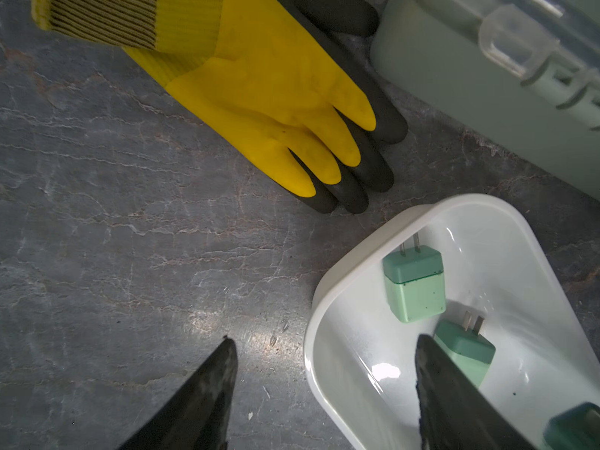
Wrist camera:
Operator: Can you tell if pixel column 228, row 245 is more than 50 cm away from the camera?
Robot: no
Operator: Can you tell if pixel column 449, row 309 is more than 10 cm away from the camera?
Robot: yes
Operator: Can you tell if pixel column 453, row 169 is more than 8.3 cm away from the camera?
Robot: yes
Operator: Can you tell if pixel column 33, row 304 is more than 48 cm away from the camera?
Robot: no
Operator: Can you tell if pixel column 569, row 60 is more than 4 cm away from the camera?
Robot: yes
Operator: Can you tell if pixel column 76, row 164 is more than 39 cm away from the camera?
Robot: no
